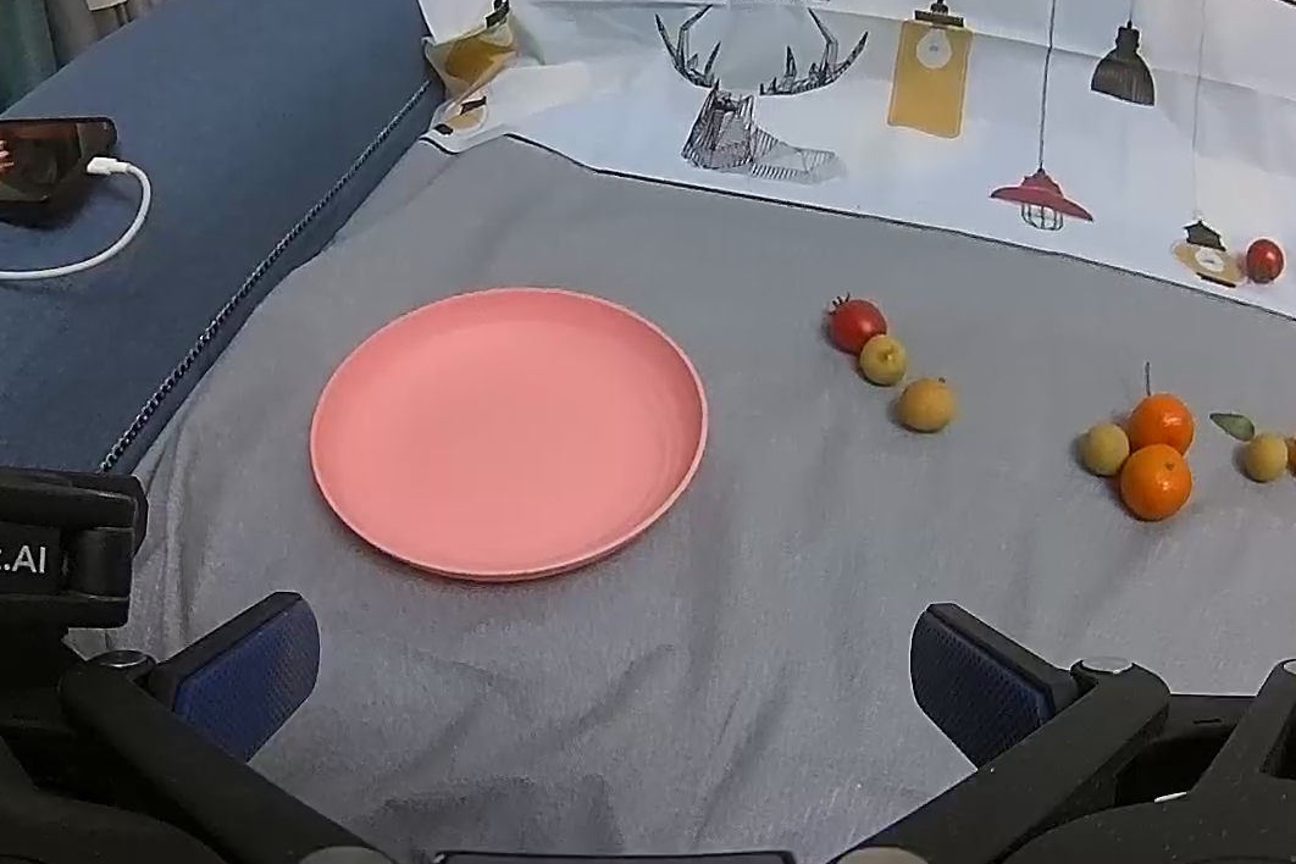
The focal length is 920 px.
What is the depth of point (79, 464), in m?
0.390
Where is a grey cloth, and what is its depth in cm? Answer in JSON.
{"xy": [702, 690], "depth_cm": 36.5}
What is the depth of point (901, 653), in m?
0.373
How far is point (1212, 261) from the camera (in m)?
0.568
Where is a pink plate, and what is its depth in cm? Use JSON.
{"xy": [499, 436], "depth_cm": 46.7}
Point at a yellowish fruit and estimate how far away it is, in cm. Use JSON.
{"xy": [926, 403], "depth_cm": 46.6}
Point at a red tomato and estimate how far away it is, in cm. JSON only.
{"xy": [858, 320], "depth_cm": 51.5}
